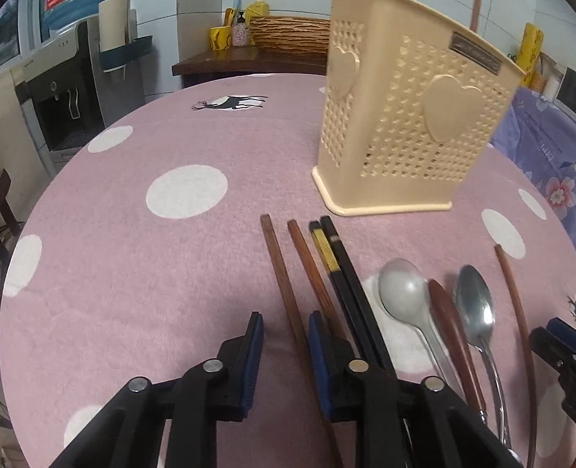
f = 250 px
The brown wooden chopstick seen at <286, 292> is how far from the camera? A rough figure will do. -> ~137 millimetres.
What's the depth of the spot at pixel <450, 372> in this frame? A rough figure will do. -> ~108 millimetres.
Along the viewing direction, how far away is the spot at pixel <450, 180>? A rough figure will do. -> ~176 millimetres.
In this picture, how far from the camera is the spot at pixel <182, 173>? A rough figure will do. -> ~205 millimetres.
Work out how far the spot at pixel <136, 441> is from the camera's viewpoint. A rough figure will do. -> ~35 millimetres.
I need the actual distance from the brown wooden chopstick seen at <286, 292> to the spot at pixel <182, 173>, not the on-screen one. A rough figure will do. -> ~144 millimetres.
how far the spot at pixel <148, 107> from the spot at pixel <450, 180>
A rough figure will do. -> ~421 millimetres.
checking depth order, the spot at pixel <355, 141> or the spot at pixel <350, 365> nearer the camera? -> The spot at pixel <350, 365>.
